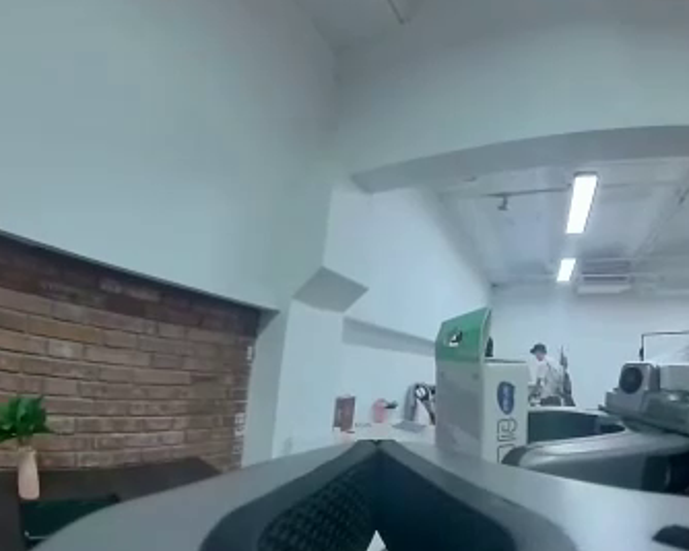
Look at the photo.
[request] Need depth of point (423, 349) from the camera.
(a) 0.35 meters
(b) 1.46 meters
(c) 2.96 meters
(d) 0.72 meters
[reply] c
[request] what is distance between point (364, 475) and point (267, 228)
(a) 2.75 meters
(b) 1.91 meters
(c) 3.97 meters
(d) 1.32 meters
[reply] d
[request] Is the distance from the camera to point (364, 475) smaller than the distance from the camera to point (388, 228)?
(a) No
(b) Yes
[reply] b
[request] Quick one: point (428, 225) nearer the lens than point (267, 228)?
(a) No
(b) Yes
[reply] a
[request] Estimate the real-world distance between point (353, 195) and point (428, 225).
(a) 0.30 meters
(b) 1.55 meters
(c) 0.89 meters
(d) 0.52 meters
[reply] b
[request] farther from camera: point (642, 269) than point (353, 195)?
(a) Yes
(b) No
[reply] a
[request] How far does point (388, 228) sit from point (642, 269)?
(a) 8.84 meters
(b) 4.34 meters
[reply] b
